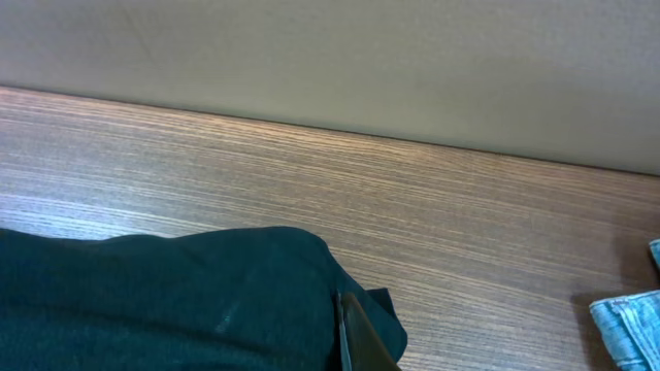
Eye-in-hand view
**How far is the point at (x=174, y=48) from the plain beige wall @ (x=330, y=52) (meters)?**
Roughly 0.11m in a straight line.

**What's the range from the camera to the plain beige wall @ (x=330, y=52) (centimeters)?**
It's about 21cm away.

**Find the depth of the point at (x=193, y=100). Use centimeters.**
Maybe 28cm.

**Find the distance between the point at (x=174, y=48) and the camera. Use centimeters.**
It's about 23cm away.

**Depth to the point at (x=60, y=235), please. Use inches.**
Approximately 10in.

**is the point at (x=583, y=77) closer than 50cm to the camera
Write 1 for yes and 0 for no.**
1

